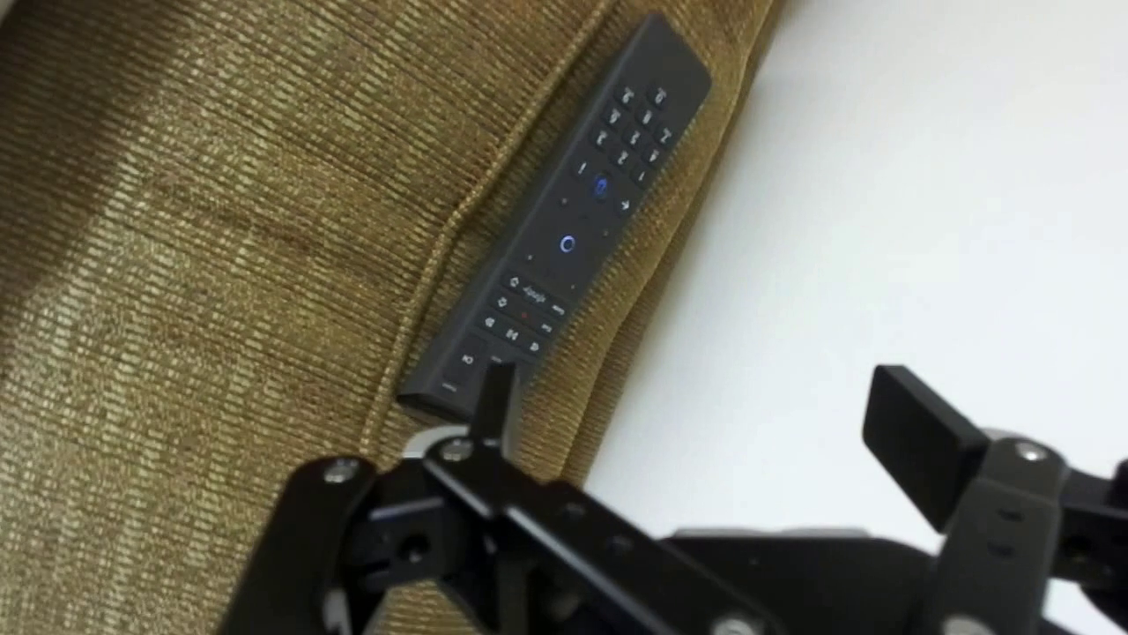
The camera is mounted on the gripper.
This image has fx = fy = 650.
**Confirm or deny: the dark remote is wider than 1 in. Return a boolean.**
True

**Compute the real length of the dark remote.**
7.2 in

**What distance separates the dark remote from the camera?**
10.2 in

